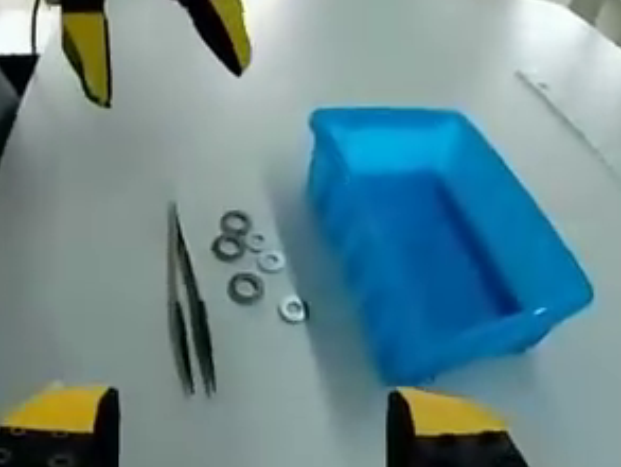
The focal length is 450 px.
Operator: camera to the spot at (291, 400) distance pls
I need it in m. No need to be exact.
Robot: Somewhere near 0.20 m.
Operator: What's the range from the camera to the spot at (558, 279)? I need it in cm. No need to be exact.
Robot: About 23 cm from the camera.
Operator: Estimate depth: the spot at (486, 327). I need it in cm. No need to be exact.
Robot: Depth: 18 cm.
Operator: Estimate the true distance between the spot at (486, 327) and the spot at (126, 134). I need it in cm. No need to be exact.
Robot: Around 27 cm.
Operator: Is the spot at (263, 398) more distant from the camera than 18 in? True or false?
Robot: false
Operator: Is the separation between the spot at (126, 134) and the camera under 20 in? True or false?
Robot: true
